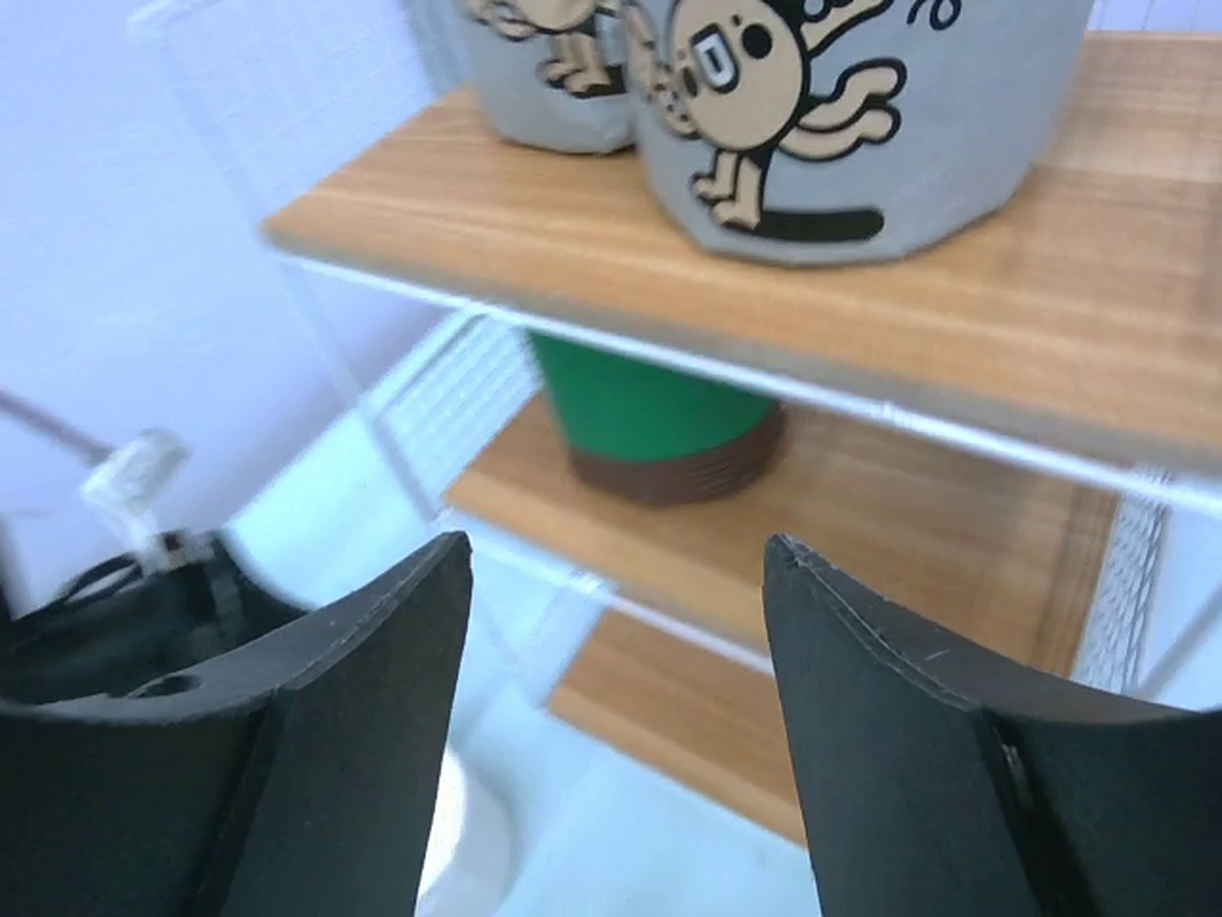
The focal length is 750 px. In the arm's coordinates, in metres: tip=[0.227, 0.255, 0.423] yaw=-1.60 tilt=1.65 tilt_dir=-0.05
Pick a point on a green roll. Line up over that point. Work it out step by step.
Green roll: pixel (650, 409)
Spot straight below the gripper: (613, 548)
Gap right in the image ≈ -0.005 m (measured parallel to the ground, though from here the point appears right of the landing spot)
Gap up in the image ≈ 0.139 m
Image right, in the arm's axes = (cos(yaw), sin(yaw)) = (cos(-1.60), sin(-1.60)) = (-0.029, -1.000)
Image up, in the arm's axes = (-sin(yaw), cos(yaw)) = (1.000, -0.029)
Move = gap right * image right + gap up * image up = -0.005 * (-0.029, -1.000) + 0.139 * (1.000, -0.029) = (0.139, 0.001) m
Target = tip + move = (0.227, 0.255) + (0.139, 0.001) = (0.366, 0.256) m
Distance to move = sqrt(0.139^2 + 0.001^2) = 0.139 m
Lined up before the move (within 0.02 m)? 0.139 >= 0.02, so no
